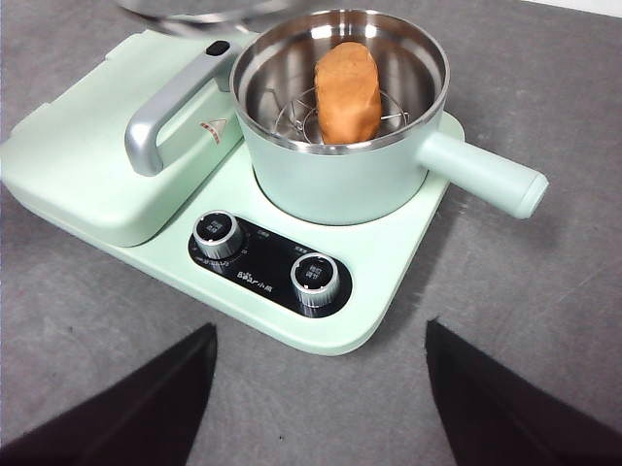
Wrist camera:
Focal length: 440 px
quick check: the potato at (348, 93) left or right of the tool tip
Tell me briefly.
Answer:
Hmm, right.
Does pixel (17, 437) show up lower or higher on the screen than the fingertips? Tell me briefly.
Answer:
Pixel (17, 437) is lower in the photo.
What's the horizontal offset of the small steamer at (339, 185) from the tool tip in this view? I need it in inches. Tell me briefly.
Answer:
0.6 in right, approximately.
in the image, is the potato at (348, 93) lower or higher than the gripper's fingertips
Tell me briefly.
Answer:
The potato at (348, 93) is higher in the image.
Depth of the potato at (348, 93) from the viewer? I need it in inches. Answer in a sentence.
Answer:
The potato at (348, 93) sits about 12.1 in away.
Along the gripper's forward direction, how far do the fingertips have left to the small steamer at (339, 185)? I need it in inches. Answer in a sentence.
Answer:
I'd say 7.6 in.
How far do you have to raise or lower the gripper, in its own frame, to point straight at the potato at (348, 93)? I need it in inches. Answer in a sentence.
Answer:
Shift 2.0 in up.
